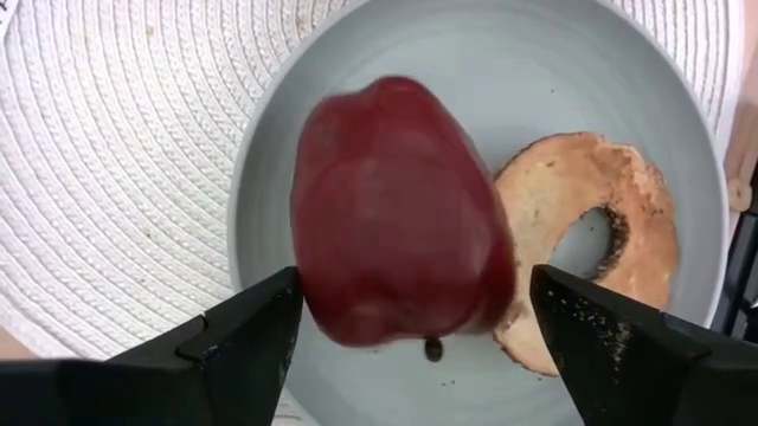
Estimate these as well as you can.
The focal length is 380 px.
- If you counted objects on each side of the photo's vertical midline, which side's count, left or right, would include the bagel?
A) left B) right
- B
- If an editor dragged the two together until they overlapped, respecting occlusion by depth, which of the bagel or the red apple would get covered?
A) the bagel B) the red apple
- A
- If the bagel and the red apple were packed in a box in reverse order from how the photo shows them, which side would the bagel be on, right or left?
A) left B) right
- A
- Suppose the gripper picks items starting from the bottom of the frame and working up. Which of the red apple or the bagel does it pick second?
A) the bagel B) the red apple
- A
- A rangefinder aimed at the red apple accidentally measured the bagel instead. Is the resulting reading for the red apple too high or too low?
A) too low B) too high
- B
